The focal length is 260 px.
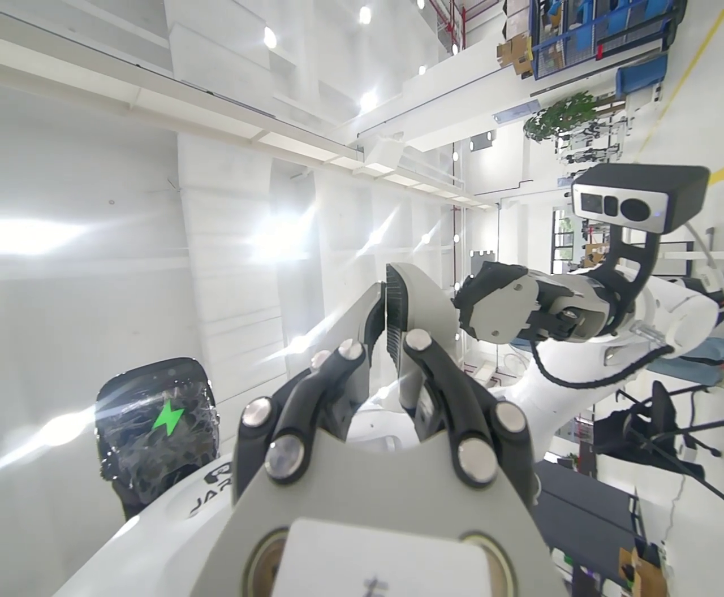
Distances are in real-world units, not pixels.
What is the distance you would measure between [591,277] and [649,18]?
5.335 metres

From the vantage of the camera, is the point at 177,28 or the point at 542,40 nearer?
the point at 177,28

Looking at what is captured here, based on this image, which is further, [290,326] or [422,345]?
[290,326]

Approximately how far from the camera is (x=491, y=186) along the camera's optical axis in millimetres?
7078

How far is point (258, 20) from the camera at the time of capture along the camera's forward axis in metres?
3.702

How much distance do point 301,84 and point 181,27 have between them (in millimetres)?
1633

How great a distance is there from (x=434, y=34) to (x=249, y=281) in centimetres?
665.8

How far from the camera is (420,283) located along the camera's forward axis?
10.6cm

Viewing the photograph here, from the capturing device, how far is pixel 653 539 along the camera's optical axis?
9.526ft

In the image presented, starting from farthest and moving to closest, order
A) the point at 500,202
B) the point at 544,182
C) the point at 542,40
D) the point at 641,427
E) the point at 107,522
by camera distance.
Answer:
the point at 500,202, the point at 544,182, the point at 542,40, the point at 107,522, the point at 641,427

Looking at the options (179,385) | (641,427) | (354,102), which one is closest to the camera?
(179,385)

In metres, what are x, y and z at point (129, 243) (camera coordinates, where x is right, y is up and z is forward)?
(-3.616, 0.500, 3.586)

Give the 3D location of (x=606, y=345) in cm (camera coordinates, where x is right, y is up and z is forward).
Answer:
(23.4, -7.0, 26.6)

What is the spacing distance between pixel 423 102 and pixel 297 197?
10.630ft

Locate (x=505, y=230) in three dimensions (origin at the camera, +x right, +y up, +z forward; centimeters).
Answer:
(345.1, 136.8, 712.4)

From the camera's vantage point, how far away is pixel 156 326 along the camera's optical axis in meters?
3.839

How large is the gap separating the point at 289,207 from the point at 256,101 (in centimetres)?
171.1

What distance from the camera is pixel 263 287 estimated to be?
181.96 inches

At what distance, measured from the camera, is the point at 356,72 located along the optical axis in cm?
500.8

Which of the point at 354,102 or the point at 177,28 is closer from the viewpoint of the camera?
the point at 177,28

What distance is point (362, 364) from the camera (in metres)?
0.083

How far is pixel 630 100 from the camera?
13.068ft

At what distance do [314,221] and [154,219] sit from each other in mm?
2462
